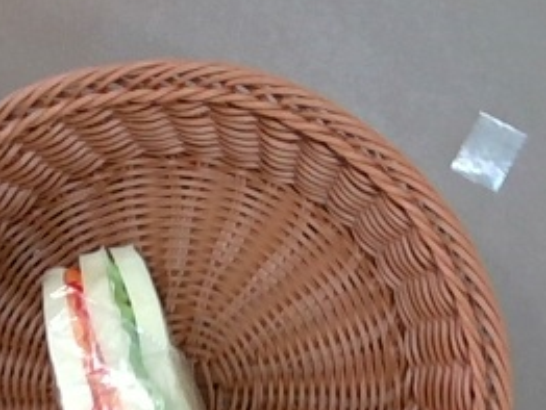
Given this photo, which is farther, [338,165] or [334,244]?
[334,244]

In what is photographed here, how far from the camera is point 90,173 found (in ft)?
1.256

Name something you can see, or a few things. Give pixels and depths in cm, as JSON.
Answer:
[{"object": "round reddish-brown wicker basket", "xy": [361, 321], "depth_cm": 38.5}]

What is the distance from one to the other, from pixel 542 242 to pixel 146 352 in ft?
0.651

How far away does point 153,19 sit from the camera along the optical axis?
1.296 feet

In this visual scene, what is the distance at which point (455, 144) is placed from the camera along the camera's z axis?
0.397 m

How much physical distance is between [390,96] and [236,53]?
7.6 centimetres

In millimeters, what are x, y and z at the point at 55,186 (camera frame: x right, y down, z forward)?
(-103, -9, 380)

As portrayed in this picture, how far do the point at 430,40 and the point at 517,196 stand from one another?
8.4 cm

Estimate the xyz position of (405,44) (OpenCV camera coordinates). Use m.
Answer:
(0.061, -0.073, 0.396)

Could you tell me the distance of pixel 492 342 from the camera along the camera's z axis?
0.340 m

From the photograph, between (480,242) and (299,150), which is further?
(480,242)

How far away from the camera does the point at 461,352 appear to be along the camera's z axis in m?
0.350

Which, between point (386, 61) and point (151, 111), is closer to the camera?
point (151, 111)

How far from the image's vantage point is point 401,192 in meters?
0.337

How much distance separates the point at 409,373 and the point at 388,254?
0.060m

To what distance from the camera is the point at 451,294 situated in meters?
0.342

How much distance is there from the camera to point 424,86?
0.397m
